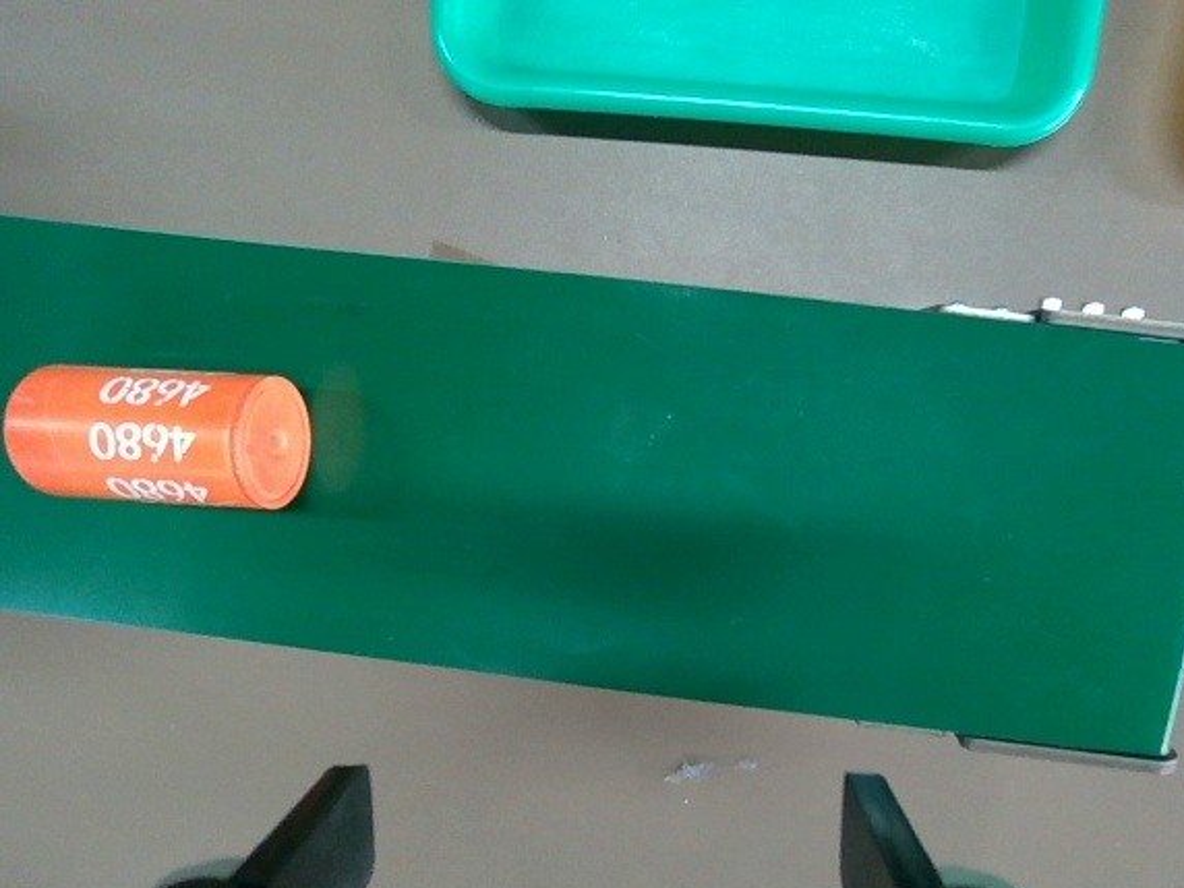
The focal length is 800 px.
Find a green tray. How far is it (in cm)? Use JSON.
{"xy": [766, 52], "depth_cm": 32.5}
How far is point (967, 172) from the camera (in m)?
0.328
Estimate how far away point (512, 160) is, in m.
0.340
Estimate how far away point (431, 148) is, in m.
0.341
